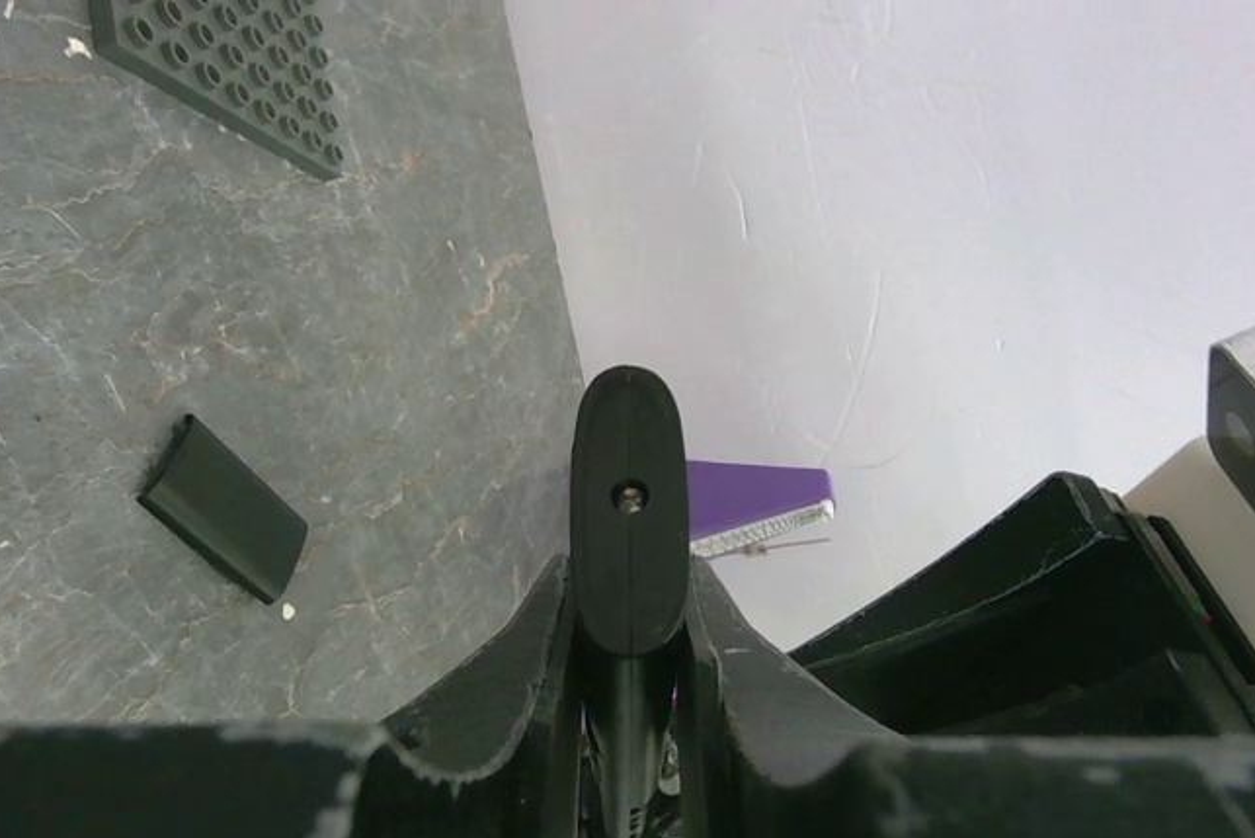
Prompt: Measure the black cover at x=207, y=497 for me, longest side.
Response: 6.1 cm

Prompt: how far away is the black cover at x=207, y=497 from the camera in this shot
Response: 28.4 cm

